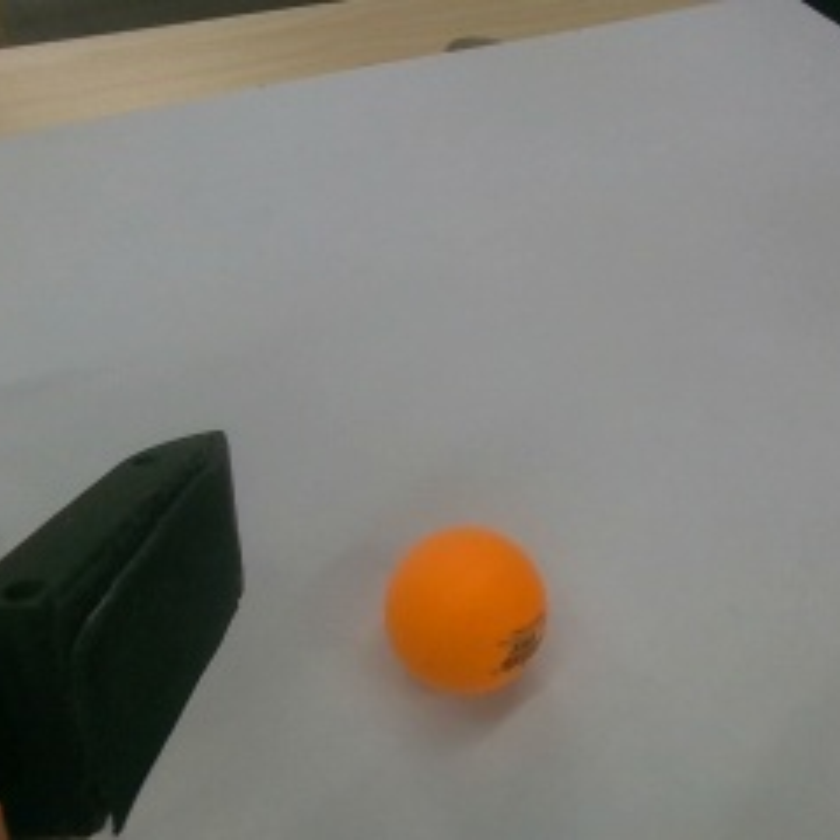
Question: To pick up the orange ball, how wide is it across? Report lengths in m.
Answer: 0.037 m.

Question: What distance separates the orange ball from the camera? Report lengths in m.
Answer: 0.174 m.

